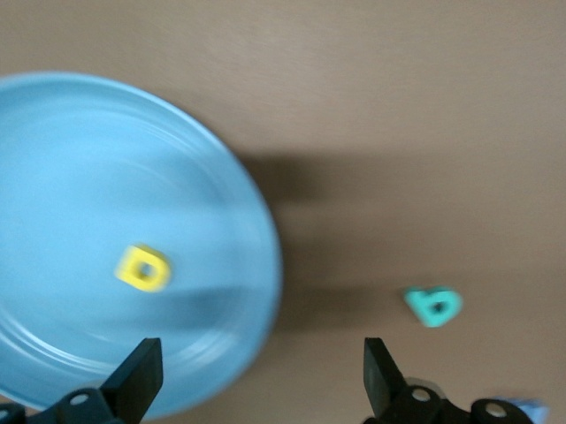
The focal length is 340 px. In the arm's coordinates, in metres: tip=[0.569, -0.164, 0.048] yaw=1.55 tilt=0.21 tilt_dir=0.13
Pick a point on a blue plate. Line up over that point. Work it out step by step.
Blue plate: at (109, 170)
Where the gripper would land: (265, 313)
Gap right in the picture ≈ -0.084 m
Gap up in the picture ≈ 0.078 m
Picture right, in the arm's axes = (cos(yaw), sin(yaw)) = (cos(1.55), sin(1.55)) = (0.021, 1.000)
Picture up, in the arm's axes = (-sin(yaw), cos(yaw)) = (-1.000, 0.021)
Move = gap right × picture right + gap up × picture up = -0.084 × (0.021, 1.000) + 0.078 × (-1.000, 0.021) = (-0.080, -0.082) m
Goal = tip + move = (0.569, -0.164) + (-0.080, -0.082) = (0.489, -0.246) m
Length of the move = √((-0.080)² + (-0.082)²) = 0.115 m
Already lined up (within 0.02 m)? 0.115 ≥ 0.02, so no
